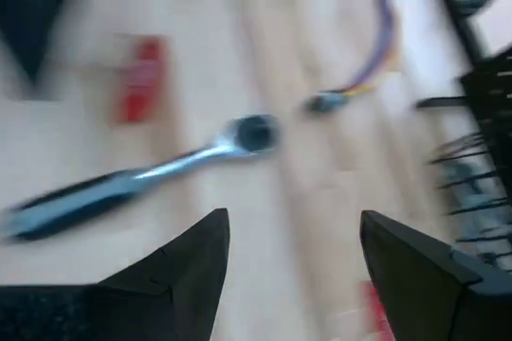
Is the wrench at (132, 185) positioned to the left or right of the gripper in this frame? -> Left.
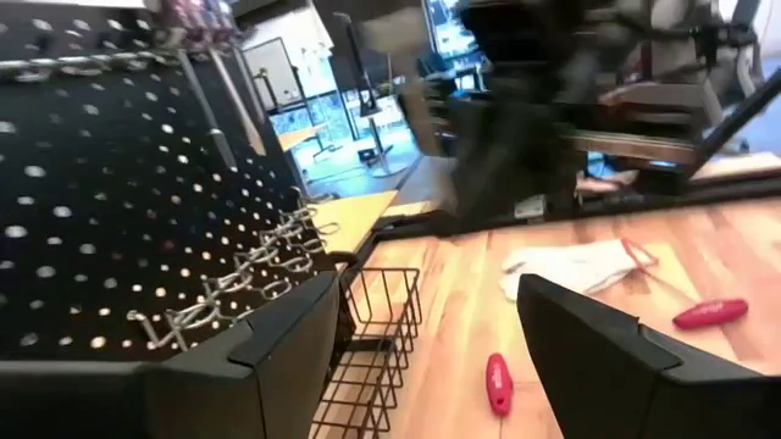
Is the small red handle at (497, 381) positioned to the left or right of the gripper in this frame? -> Right.
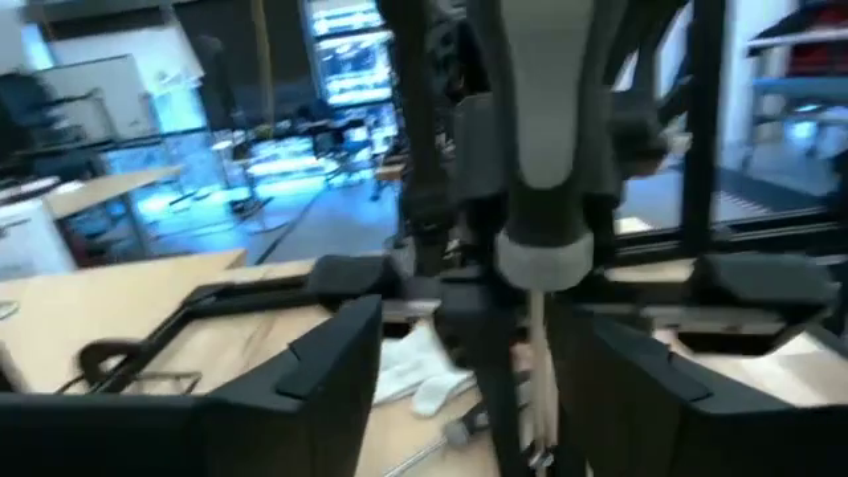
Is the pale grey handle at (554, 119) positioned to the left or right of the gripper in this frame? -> Right.
